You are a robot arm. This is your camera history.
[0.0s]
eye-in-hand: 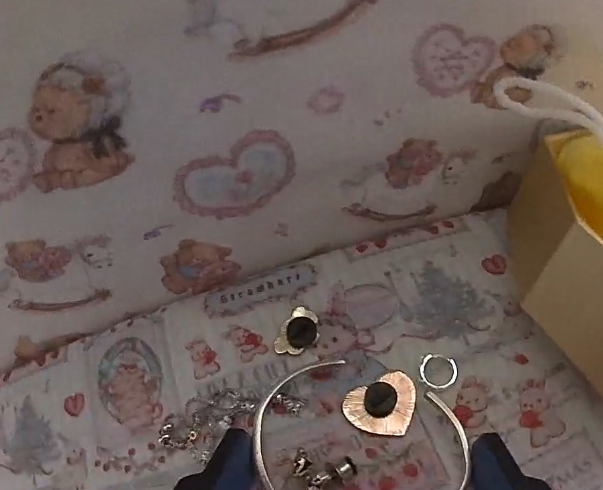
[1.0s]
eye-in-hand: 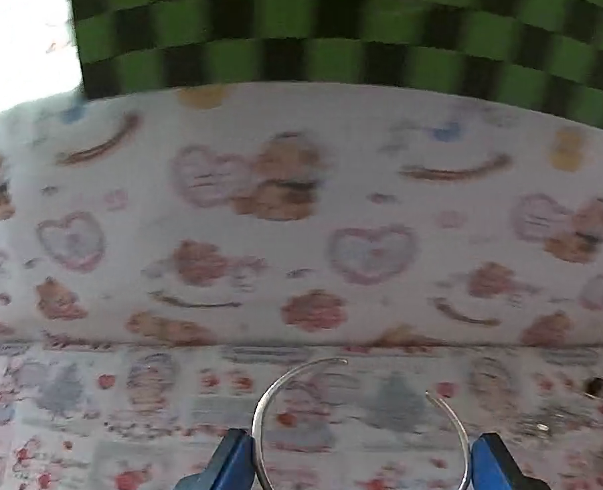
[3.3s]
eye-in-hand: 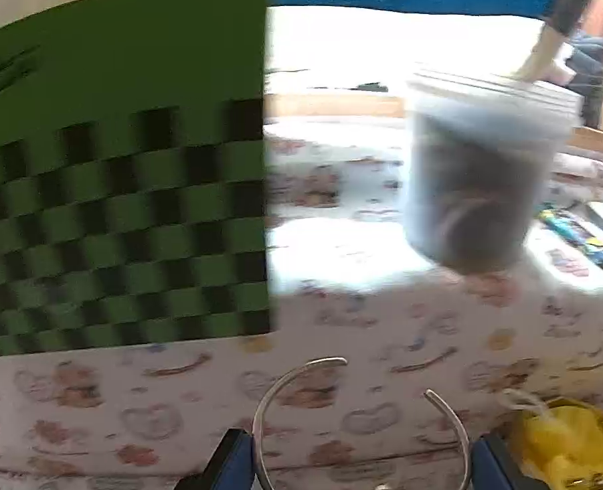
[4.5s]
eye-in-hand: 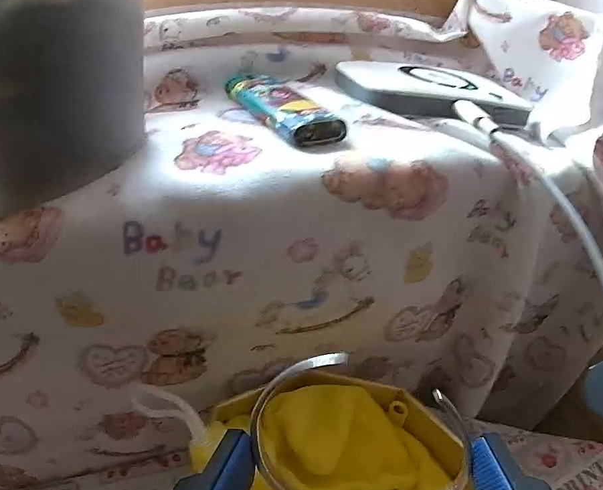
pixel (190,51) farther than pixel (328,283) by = 41 mm
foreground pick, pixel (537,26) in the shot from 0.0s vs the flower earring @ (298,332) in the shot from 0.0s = Pixel (537,26) in the shot from 0.0s
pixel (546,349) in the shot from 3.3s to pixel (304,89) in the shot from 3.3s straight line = 246 mm
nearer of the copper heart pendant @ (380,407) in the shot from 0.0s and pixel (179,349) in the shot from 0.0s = The copper heart pendant @ (380,407) in the shot from 0.0s
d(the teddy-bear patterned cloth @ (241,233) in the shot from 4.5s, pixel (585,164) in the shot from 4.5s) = 164 mm
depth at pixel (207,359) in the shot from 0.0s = 140 mm
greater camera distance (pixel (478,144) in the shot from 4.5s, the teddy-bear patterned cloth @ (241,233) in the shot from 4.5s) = Pixel (478,144) in the shot from 4.5s
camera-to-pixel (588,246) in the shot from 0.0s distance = 93 mm
